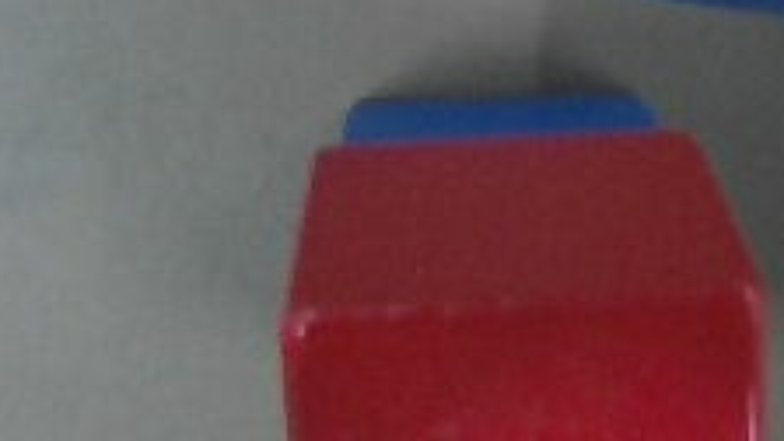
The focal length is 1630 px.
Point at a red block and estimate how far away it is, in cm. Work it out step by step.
Location: (523, 320)
Opposite edges: (290, 432), (762, 407)
Span in the image = sqrt((762 - 290)^2 + (432 - 407)^2) = 473 px
True span: about 4.9 cm
Distance = focal length * true span / span in the image = 1630 * 4.9 / 473 = 16.9 cm
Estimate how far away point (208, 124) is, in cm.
25.8
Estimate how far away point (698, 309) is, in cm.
16.6
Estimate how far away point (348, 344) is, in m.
0.166
